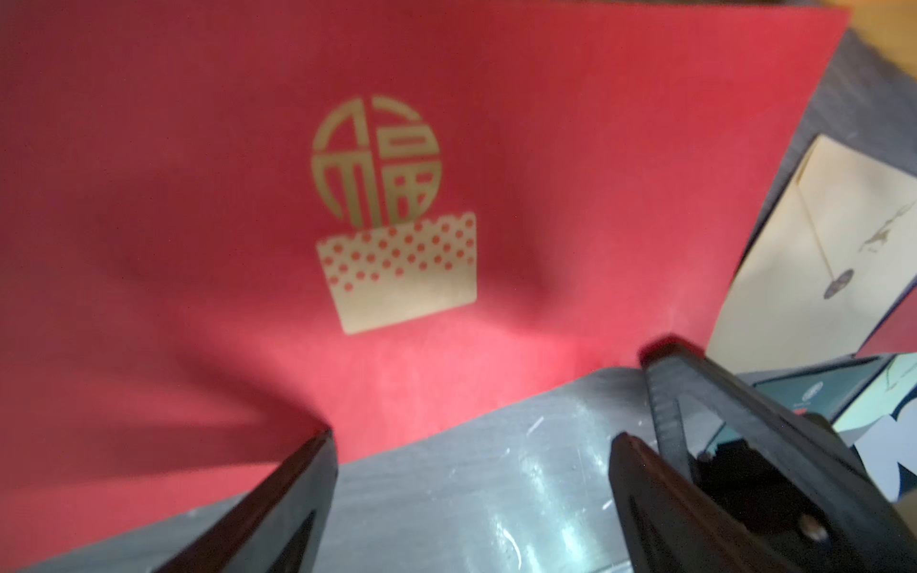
On which side, left or right, of the fingers is the red envelope near (218, 138)? Tell me briefly.
With the gripper as reference, the red envelope near (218, 138) sits to the left.
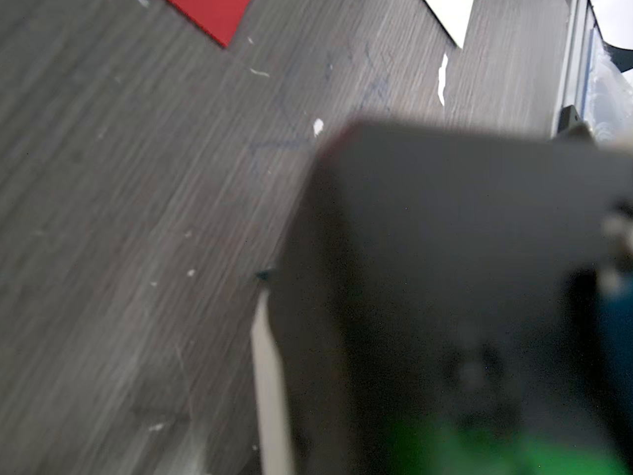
On which side, left or right, of the fingers is the red envelope near (213, 5)? Tell me briefly.
With the gripper as reference, the red envelope near (213, 5) sits to the left.
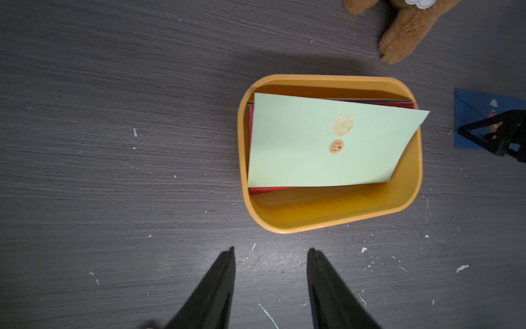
On which side, left or right, of the fingers is the storage box near (298, 209)? Tell me briefly.
With the gripper as reference, the storage box near (298, 209) sits to the right.
